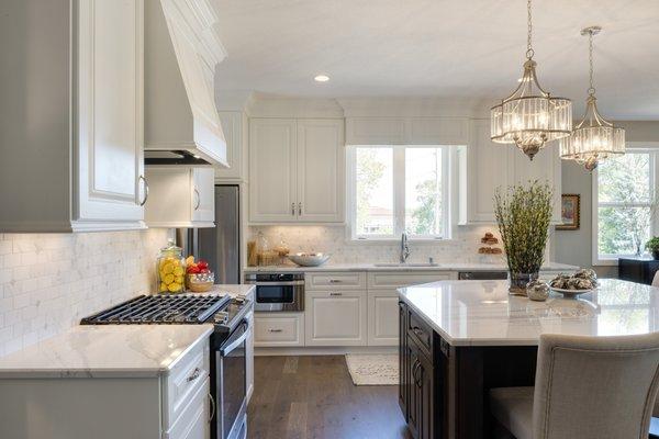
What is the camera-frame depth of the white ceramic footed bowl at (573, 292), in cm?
254.3
